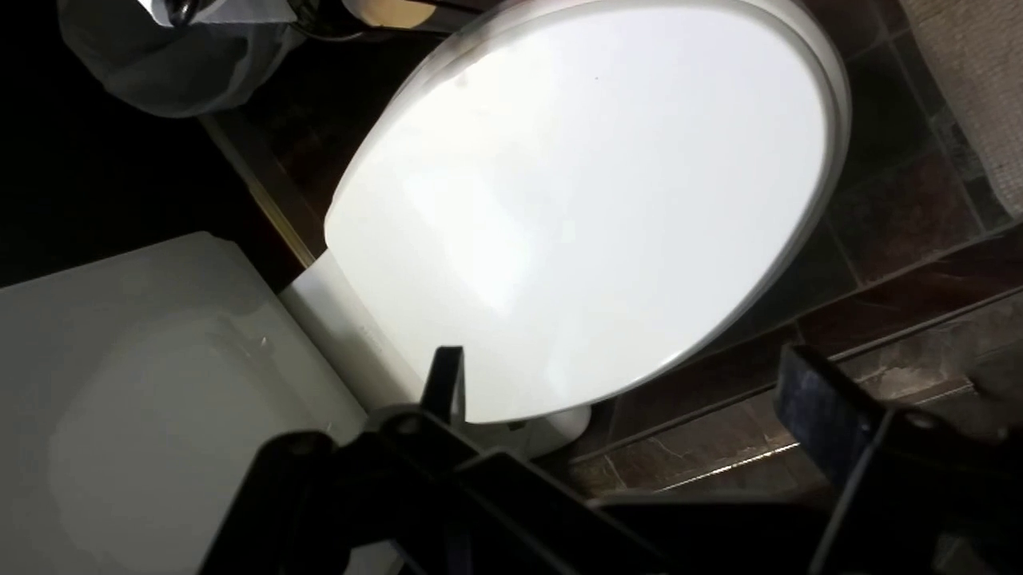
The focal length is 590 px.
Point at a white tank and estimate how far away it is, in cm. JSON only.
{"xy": [159, 383], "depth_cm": 51.6}
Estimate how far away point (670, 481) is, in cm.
83.9
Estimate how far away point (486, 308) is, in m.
0.550
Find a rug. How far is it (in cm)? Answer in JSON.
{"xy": [976, 80], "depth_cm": 69.7}
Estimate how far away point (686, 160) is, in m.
0.459
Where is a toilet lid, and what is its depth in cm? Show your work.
Pixel: (608, 192)
Edges: (375, 319), (807, 47)
Size in the image = √((807 − 375)² + (319 − 47)²) = 510 px
Real size ≈ 43.5 cm
Depth = focal length × real size / size in the image = 590 × 43.5 / 510 = 50.3 cm
